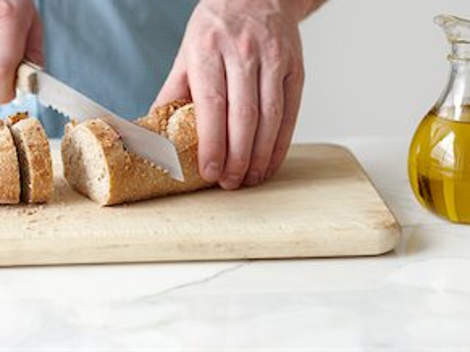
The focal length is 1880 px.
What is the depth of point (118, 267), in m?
1.44
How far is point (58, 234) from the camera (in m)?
1.45
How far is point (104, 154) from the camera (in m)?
1.52
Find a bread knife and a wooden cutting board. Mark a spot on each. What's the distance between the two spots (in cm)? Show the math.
Bread knife: at (96, 110), depth ≈ 154.1 cm
Wooden cutting board: at (152, 226), depth ≈ 146.8 cm
Gap in the image plane ≈ 10.3 cm
Depth gap = 154.1 - 146.8 = 7.3 cm
Distance = sqrt(gap in the image plane^2 + depth gap^2) = sqrt(10.3^2 + 7.3^2) = 12.6 cm
